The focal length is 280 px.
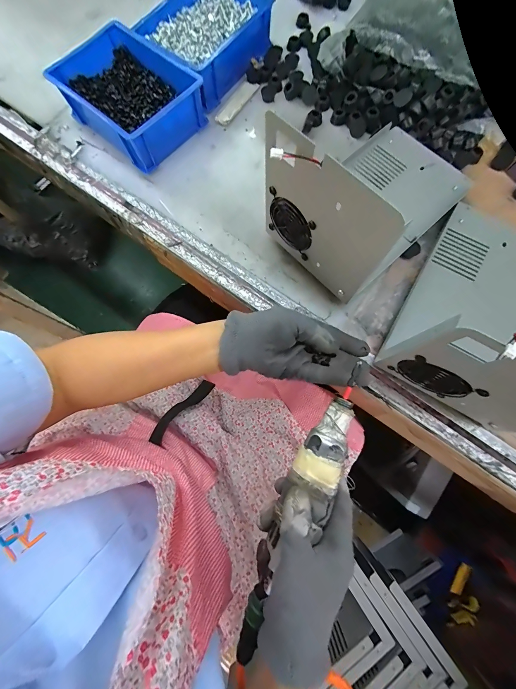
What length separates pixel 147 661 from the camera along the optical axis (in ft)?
0.526

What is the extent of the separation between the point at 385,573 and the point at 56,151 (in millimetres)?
850

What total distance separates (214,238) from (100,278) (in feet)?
3.688

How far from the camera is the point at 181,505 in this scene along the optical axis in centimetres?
26.3

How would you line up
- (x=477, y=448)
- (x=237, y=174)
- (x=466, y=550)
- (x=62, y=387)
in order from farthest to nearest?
1. (x=466, y=550)
2. (x=237, y=174)
3. (x=477, y=448)
4. (x=62, y=387)

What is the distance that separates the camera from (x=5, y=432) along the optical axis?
0.692 feet

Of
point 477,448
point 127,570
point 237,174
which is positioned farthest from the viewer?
point 237,174

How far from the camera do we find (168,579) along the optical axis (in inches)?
8.15

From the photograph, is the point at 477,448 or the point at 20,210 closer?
the point at 477,448

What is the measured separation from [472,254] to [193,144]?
0.447 m

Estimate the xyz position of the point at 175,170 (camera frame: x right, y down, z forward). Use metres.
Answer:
(-0.130, -0.274, 0.440)

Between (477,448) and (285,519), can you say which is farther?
(477,448)

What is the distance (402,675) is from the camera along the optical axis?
0.392 meters

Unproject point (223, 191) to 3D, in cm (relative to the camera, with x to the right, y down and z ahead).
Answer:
(-5.2, -23.5, 42.7)

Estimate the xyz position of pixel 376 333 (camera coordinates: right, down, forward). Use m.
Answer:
(0.156, -0.015, 0.366)

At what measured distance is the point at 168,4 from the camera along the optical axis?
0.445m

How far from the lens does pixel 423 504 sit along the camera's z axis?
548mm

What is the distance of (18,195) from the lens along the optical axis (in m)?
1.092

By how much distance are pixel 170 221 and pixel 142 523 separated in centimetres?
37.9

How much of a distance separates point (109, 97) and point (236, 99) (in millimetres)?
201

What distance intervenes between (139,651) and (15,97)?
2.632 feet

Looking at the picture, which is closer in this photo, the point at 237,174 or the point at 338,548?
the point at 338,548

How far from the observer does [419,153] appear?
0.415 m
